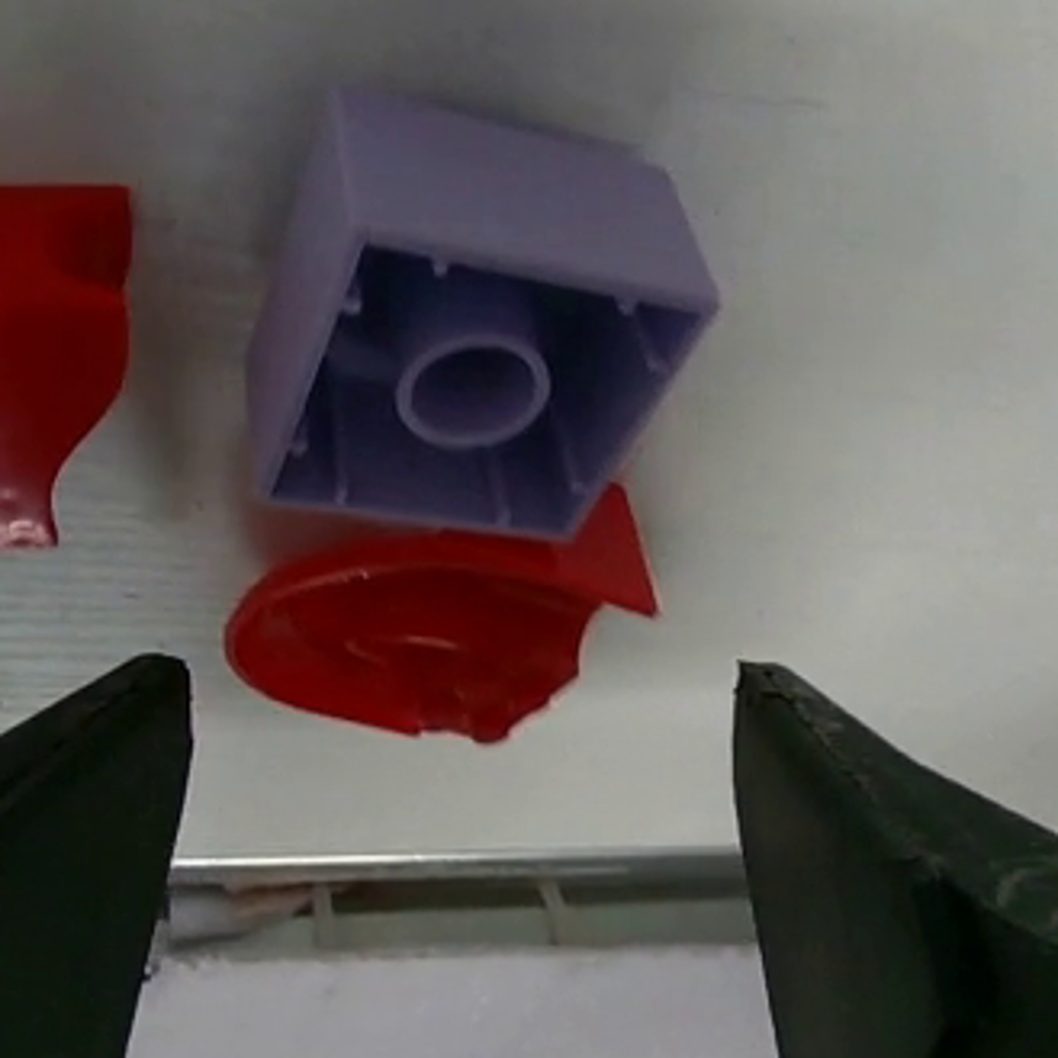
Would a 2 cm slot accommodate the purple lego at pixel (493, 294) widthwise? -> Nope.
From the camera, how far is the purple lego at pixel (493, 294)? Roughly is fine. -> About 10 cm.
